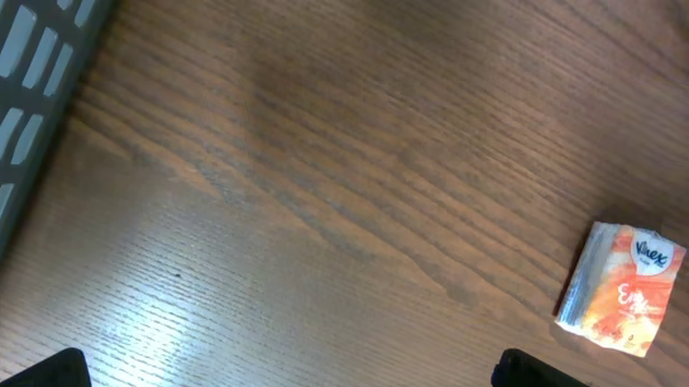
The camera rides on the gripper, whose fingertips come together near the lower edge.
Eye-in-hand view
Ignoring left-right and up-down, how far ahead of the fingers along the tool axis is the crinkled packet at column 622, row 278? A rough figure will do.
approx. 0.14 m
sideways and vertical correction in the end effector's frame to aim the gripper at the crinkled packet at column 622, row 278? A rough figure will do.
right: 0.21 m, down: 0.07 m
